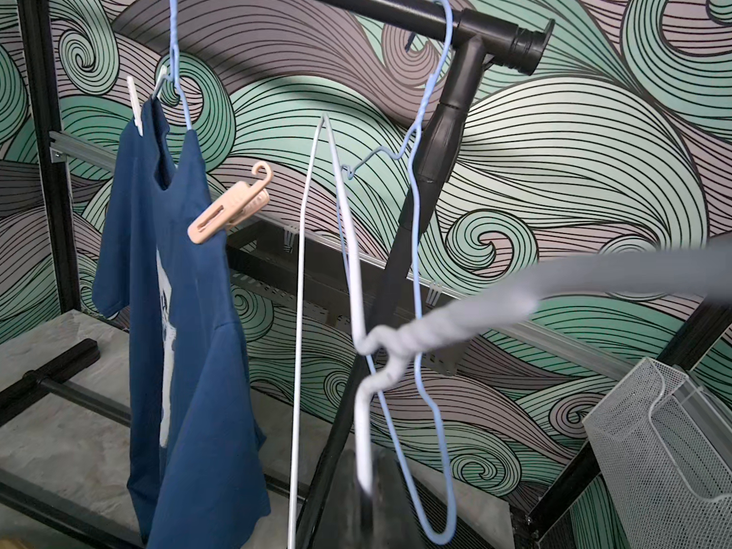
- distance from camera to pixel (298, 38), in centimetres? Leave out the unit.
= 52.3
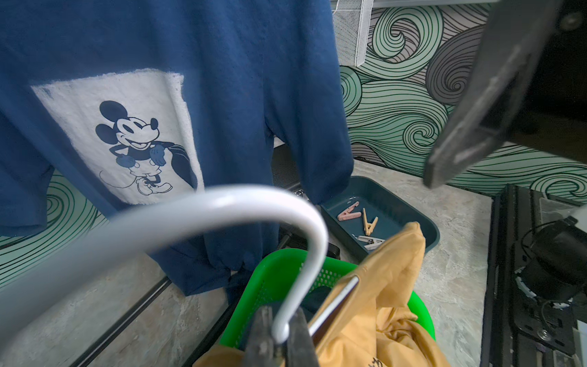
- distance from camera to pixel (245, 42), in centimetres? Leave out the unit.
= 22.4
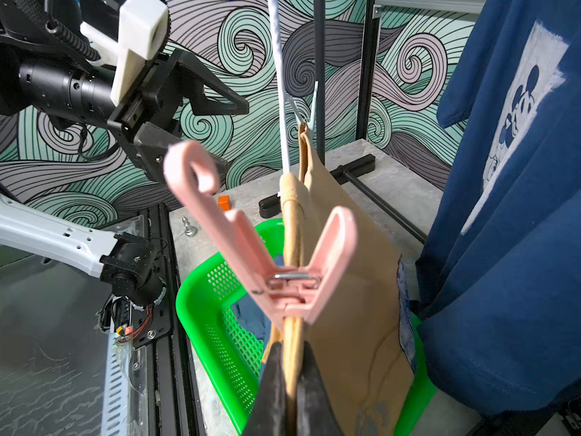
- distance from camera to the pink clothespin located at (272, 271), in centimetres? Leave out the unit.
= 8.0
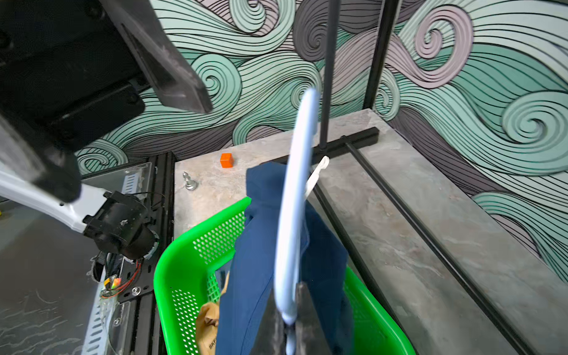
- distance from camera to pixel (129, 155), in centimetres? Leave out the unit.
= 64.6
